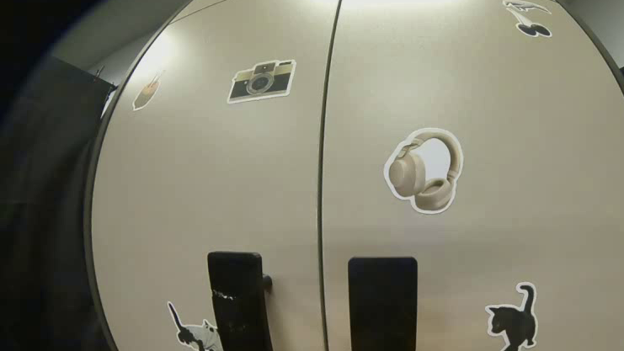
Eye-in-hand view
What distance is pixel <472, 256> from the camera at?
It's about 12.6cm away.
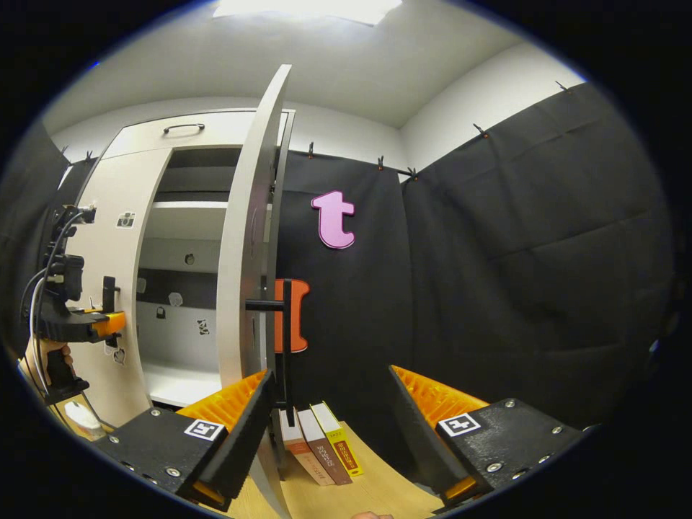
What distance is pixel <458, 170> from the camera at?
It's about 29.5cm away.
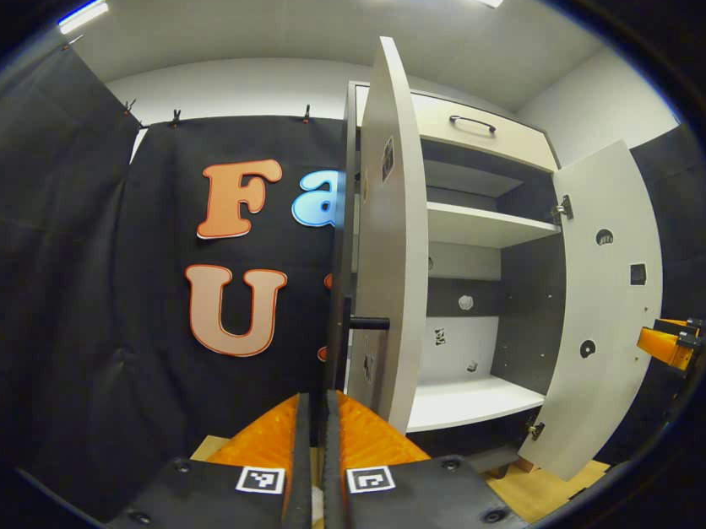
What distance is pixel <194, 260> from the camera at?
It's about 62.4cm away.
